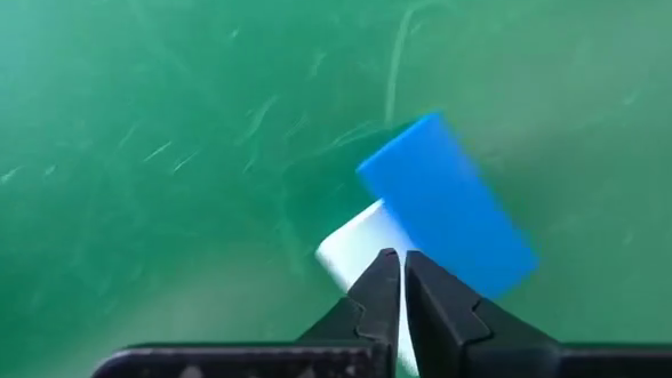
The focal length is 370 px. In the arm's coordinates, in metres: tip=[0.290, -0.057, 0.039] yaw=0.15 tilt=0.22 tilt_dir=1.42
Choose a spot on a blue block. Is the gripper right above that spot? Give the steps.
Blue block: at (420, 174)
Spot straight below the gripper: (387, 234)
Gap right in the picture ≈ 0.005 m
Gap up in the picture ≈ 0.027 m
Picture right, in the arm's axes = (cos(yaw), sin(yaw)) = (cos(0.15), sin(0.15)) = (0.989, 0.149)
Picture up, in the arm's axes = (-sin(yaw), cos(yaw)) = (-0.149, 0.989)
Move = gap right × picture right + gap up × picture up = 0.005 × (0.989, 0.149) + 0.027 × (-0.149, 0.989) = (0.001, 0.027) m
Target = tip + move = (0.290, -0.057) + (0.001, 0.027) = (0.291, -0.030) m
Length of the move = √(0.001² + 0.027²) = 0.027 m
Lined up (within 0.02 m)? 0.027 ≥ 0.02, so no
